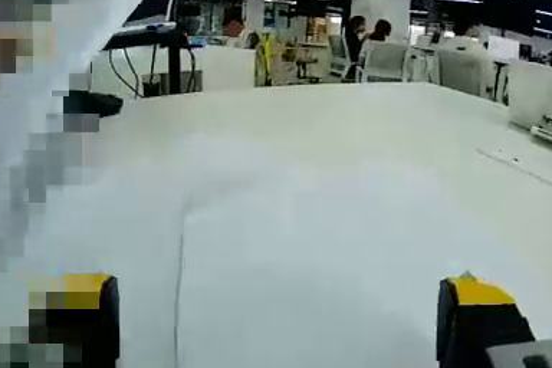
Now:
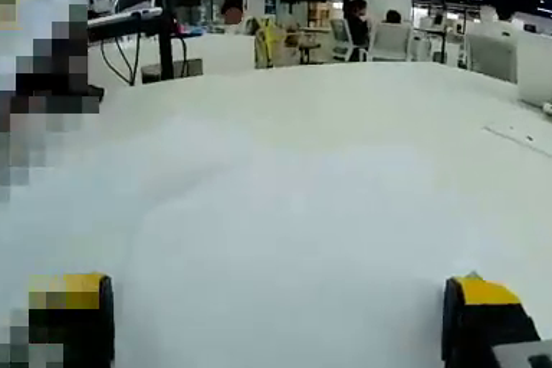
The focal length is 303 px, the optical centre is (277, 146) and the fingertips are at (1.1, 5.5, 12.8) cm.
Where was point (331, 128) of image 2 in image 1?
[339, 145]
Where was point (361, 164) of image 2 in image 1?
[367, 179]
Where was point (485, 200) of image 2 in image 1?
[474, 212]
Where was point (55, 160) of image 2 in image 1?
[73, 171]
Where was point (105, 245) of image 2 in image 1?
[124, 254]
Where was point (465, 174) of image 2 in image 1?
[457, 190]
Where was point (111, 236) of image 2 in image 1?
[130, 246]
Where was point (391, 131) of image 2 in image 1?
[392, 150]
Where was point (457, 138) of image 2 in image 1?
[451, 158]
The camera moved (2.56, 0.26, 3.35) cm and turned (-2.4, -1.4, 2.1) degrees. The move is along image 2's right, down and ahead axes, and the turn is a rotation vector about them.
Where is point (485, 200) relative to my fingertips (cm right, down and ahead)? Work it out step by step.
Match in image 1: (474, 212)
Lens distortion: too large to triangulate
Estimated depth: about 17.5 cm
Right of the camera: about 14.6 cm
Down from the camera: about 3.8 cm
From the fingertips = (right, down, depth) - fingertips = (14.6, 3.8, 17.5) - (1.1, 5.5, 12.8) = (13.5, -1.7, 4.7) cm
Between the fingers? no
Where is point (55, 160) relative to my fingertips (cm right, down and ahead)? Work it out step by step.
Match in image 1: (73, 171)
Lens distortion: too large to triangulate
Estimated depth: about 23.1 cm
Right of the camera: about -21.1 cm
Down from the camera: about 1.3 cm
From the fingertips = (right, down, depth) - fingertips = (-21.1, 1.3, 23.1) - (1.1, 5.5, 12.8) = (-22.2, -4.2, 10.3) cm
Between the fingers? no
